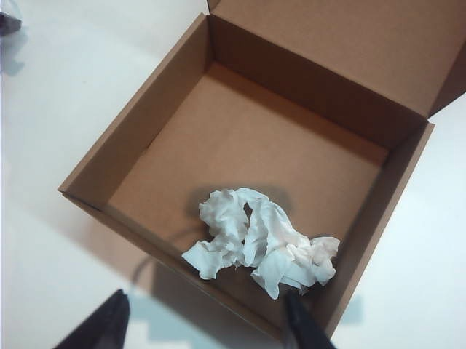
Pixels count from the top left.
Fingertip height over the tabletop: 18 cm.
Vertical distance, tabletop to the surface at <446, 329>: 0 cm.
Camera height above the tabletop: 28 cm.
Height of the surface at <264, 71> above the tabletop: 2 cm.
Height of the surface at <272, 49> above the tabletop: 5 cm.
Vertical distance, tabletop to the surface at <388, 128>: 3 cm.
